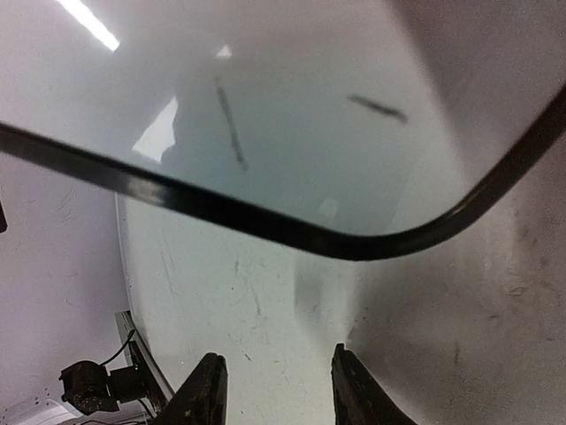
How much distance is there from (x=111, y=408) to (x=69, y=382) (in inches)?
3.32

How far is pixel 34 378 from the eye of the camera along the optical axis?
477mm

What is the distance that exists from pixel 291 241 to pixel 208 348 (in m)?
0.146

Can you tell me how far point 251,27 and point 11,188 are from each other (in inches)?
24.00

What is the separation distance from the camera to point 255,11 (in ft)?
0.396

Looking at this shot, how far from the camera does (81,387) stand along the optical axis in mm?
365

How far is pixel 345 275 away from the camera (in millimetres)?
98

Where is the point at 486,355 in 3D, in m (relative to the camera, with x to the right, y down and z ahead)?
(0.053, 0.036, 0.059)

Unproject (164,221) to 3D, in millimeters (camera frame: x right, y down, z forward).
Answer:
(-104, 7, 269)

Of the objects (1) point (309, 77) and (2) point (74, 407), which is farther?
(2) point (74, 407)

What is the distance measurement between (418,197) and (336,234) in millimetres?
33

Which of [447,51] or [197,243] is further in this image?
[197,243]

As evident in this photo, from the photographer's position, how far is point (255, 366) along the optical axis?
158mm

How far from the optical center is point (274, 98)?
4.69 inches

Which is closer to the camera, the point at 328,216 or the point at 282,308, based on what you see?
the point at 328,216

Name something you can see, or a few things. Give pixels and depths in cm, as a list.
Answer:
- whiteboard (292, 80): 11.0 cm

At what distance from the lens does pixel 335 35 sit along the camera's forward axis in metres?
0.089

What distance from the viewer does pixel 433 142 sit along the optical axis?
0.226 ft
